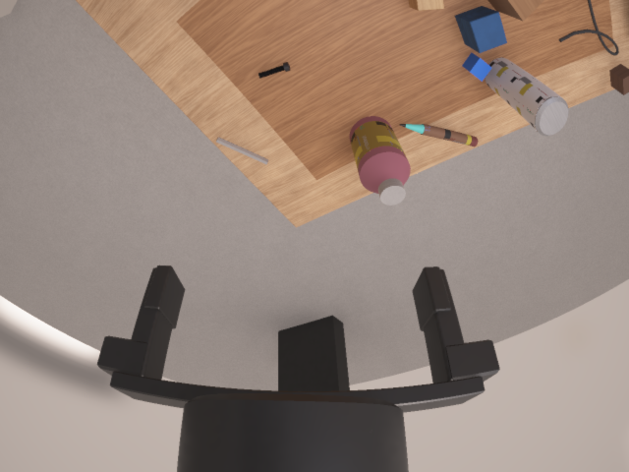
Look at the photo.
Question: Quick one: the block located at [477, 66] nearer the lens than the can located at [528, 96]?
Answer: nope

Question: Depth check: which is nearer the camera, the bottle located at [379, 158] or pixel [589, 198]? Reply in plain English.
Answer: Comparing the bottle located at [379, 158] and pixel [589, 198], the smaller distance from the camera belongs to the bottle located at [379, 158].

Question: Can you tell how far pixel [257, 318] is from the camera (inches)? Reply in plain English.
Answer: The z-distance from the camera to pixel [257, 318] is 98.0 inches.

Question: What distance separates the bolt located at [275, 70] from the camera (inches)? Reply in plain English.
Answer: From the viewpoint of this photo, the bolt located at [275, 70] is 13.4 inches away.

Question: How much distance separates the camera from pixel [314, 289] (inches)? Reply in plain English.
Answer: Pixel [314, 289] lies at roughly 85.5 inches from the camera.

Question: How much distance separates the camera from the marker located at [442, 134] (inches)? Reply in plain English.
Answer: Measured from the camera, the marker located at [442, 134] is 16.1 inches away.

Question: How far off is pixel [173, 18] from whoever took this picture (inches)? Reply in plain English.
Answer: Pixel [173, 18] sits 10.9 inches from the camera.

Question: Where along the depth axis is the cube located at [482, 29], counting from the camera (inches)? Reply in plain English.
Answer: The cube located at [482, 29] appears at a camera distance of 10.3 inches.

